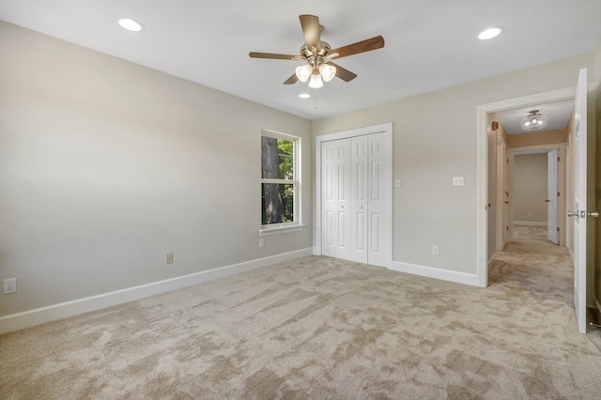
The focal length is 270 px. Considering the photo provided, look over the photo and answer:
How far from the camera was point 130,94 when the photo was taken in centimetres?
285

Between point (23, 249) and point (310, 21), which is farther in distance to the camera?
point (23, 249)

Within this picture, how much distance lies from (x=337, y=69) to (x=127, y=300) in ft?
10.1

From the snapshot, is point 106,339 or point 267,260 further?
point 267,260

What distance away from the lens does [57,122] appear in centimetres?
244

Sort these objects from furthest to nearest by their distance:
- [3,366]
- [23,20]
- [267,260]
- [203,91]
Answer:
[267,260], [203,91], [23,20], [3,366]

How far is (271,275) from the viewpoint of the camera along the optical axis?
3.70 metres

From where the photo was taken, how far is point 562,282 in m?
3.41

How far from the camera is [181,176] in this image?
129 inches

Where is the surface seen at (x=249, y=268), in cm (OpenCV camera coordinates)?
(-75, 100, 397)

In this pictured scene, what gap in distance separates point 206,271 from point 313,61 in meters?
2.76

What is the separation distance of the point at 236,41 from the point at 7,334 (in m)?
3.09

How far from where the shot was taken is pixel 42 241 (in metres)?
2.38

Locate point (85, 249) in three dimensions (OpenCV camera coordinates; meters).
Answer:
(-2.06, 0.47, 2.60)

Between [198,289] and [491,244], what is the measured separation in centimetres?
433

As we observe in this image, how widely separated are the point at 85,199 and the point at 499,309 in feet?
13.5

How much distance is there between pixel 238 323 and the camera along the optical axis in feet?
7.70

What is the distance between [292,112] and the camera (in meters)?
4.57

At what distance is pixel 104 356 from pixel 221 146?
2.56 meters

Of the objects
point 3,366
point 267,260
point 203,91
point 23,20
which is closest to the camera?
point 3,366

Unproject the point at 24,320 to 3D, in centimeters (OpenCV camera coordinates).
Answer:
(-232, 102, 228)

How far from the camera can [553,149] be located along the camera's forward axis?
639 cm

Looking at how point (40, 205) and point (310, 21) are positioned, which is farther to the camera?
point (40, 205)
